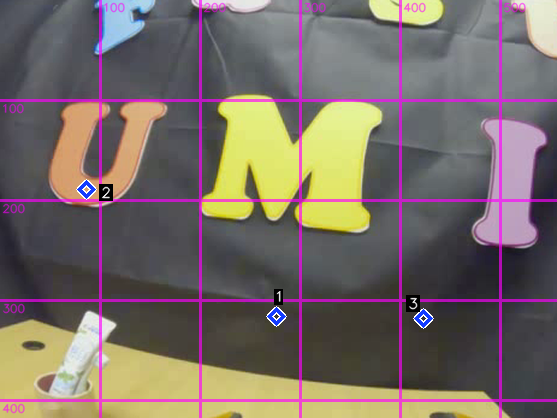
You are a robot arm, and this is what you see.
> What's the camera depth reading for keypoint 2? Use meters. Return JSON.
{"value_m": 0.868}
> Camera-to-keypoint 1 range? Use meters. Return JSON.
{"value_m": 0.711}
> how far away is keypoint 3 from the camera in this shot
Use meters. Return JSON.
{"value_m": 0.658}
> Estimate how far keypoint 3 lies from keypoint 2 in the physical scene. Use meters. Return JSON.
{"value_m": 0.832}
